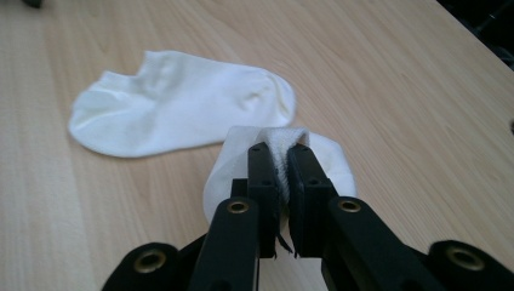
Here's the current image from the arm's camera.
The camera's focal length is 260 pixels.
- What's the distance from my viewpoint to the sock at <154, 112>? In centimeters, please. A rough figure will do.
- 21 cm.
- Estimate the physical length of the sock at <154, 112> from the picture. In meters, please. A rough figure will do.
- 0.18 m.
